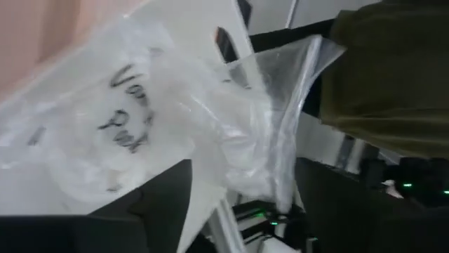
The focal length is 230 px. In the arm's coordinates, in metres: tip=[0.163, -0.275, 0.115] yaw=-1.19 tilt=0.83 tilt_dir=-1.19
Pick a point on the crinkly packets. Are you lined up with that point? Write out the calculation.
Crinkly packets: pixel (133, 133)
Where the gripper would land if lowered straight down: (135, 120)
Offset right in the picture ≈ -0.004 m
Offset up in the picture ≈ -0.009 m
Picture right, in the arm's axes = (cos(yaw), sin(yaw)) = (cos(-1.19), sin(-1.19)) = (0.372, -0.928)
Picture up, in the arm's axes = (-sin(yaw), cos(yaw)) = (0.928, 0.372)
Move = offset right × picture right + offset up × picture up = -0.004 × (0.372, -0.928) + (-0.009) × (0.928, 0.372) = (-0.010, 0.000) m
Target = tip + move = (0.163, -0.275) + (-0.010, 0.000) = (0.153, -0.275) m
Length of the move = √((-0.010)² + 0.000²) = 0.010 m
Lined up (within 0.02 m)? 0.010 < 0.02, so yes
